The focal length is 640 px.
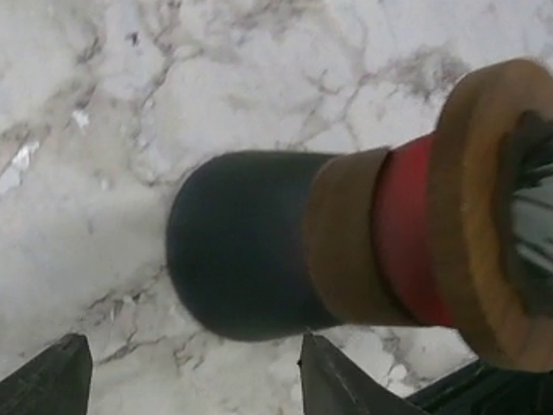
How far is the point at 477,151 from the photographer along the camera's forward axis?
183 millimetres

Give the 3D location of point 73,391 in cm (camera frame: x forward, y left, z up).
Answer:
(12.8, 4.3, -3.9)

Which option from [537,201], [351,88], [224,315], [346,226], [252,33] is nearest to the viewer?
[537,201]

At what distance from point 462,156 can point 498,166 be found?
18 mm

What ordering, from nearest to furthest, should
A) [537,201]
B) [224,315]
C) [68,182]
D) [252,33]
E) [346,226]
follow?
[537,201] → [346,226] → [68,182] → [224,315] → [252,33]

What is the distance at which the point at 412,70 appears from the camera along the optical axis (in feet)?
1.422

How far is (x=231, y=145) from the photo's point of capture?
31.3 cm

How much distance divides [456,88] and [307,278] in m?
0.084

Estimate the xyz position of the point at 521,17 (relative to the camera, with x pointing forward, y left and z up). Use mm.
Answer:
(559, -202, 157)

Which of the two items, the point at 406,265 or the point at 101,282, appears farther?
the point at 101,282

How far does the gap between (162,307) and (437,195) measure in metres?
0.140

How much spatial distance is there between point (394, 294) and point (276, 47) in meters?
0.178

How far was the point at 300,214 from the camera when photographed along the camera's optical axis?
0.237 meters

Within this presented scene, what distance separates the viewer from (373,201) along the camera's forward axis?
0.213m

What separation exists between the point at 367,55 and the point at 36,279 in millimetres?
249

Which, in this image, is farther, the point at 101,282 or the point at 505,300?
the point at 101,282

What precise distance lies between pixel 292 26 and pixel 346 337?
17.4cm

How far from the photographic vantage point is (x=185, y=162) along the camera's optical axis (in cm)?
29.3

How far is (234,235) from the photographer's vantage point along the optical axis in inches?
10.05

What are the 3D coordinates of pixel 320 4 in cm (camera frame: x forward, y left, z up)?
(37.2, -2.4, 11.4)

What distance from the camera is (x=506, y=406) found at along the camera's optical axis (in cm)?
47.0

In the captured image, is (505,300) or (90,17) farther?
(90,17)

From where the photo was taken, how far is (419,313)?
0.209 meters
